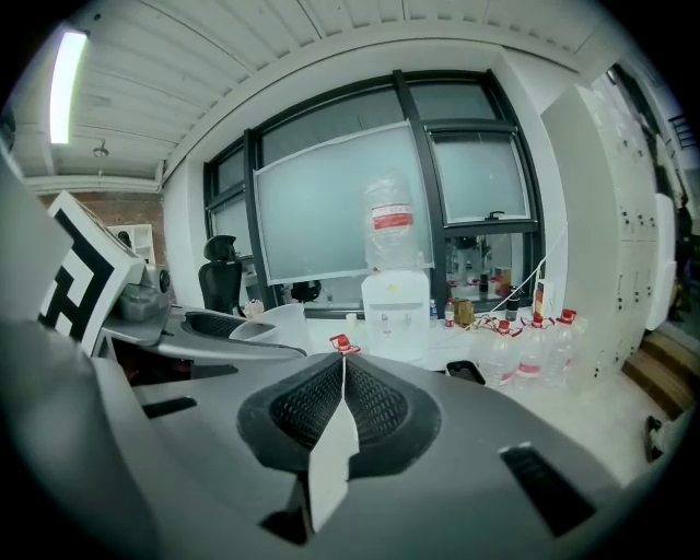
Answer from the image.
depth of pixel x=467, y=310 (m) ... 0.961
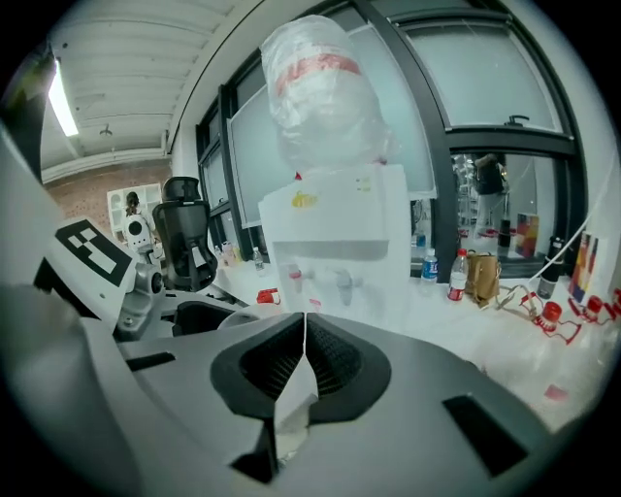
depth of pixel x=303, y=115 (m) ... 0.233
